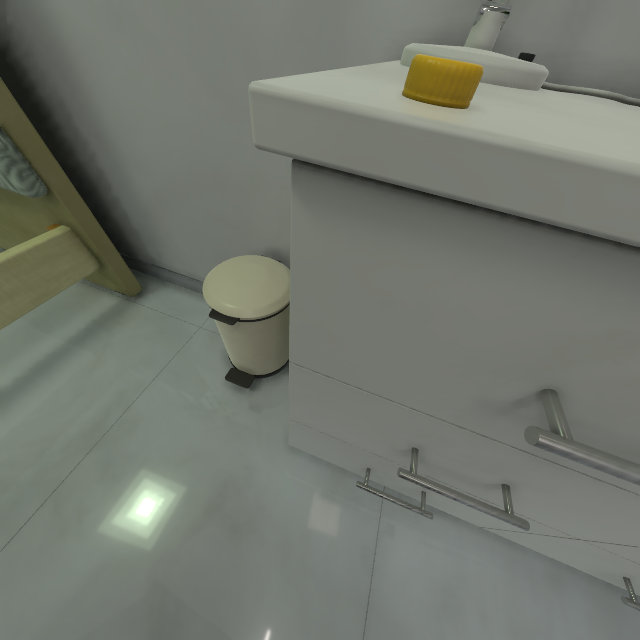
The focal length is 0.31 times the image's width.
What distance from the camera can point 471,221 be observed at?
10.5 cm

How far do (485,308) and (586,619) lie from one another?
3.321 feet

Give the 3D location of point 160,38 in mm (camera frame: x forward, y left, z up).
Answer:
(452, 314, 554)

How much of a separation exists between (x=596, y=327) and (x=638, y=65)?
47.7 centimetres

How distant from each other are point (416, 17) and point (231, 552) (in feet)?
3.601

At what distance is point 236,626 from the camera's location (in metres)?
0.495

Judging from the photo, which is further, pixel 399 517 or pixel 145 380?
pixel 145 380

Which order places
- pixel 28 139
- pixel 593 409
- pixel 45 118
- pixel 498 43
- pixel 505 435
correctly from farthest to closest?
pixel 45 118
pixel 28 139
pixel 498 43
pixel 505 435
pixel 593 409

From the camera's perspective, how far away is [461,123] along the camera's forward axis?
0.080 meters

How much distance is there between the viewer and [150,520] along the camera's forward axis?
58.2 centimetres

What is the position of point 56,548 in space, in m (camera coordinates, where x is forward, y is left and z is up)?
(0.536, 0.615, -0.533)

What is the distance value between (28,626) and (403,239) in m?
0.984

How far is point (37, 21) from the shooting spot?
502 millimetres

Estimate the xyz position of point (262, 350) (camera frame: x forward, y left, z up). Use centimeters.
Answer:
(70.2, 17.6, -9.3)

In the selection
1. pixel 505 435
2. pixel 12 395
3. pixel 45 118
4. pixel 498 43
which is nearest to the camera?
pixel 505 435

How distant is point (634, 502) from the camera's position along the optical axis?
23.8cm

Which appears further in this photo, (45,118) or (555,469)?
(45,118)

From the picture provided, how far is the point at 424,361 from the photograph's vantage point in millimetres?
188

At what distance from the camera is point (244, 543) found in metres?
0.575

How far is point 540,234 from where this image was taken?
10.0 cm

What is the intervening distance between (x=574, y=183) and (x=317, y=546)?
810 millimetres

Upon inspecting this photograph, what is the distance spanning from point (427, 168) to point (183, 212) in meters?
0.883

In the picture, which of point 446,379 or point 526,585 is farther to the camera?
point 526,585
